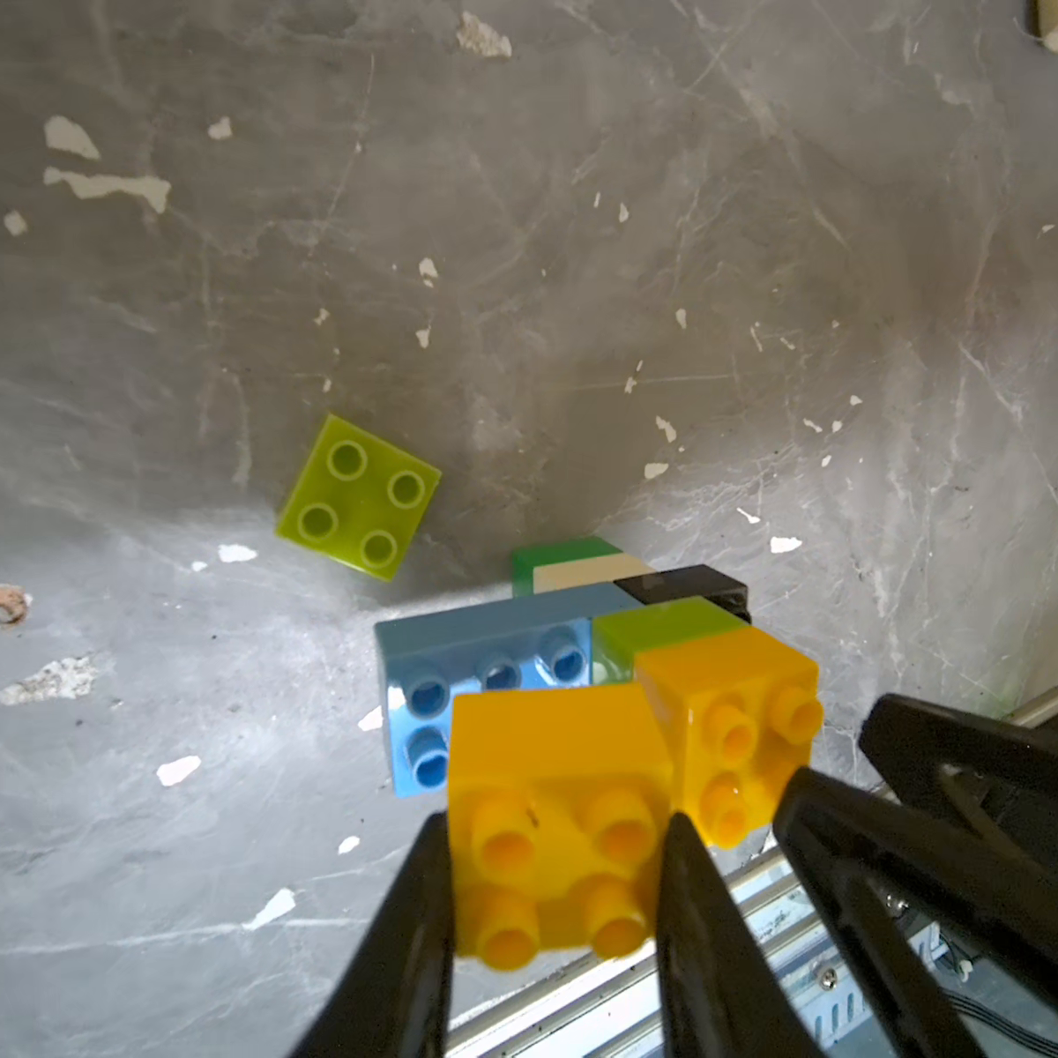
**In camera terms, the target is the long blue brick @ x=514, y=644: what left/right, up/down and forward/back move should the lime brick @ x=361, y=497 make to get there? I need it in mm. Use signs: + is right and up and forward. Return JSON.**
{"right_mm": 40, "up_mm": -33, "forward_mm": -13}

**Can you confirm whether the lime brick @ x=361, y=497 is wider than 60 millimetres? Return JSON.**
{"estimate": false}

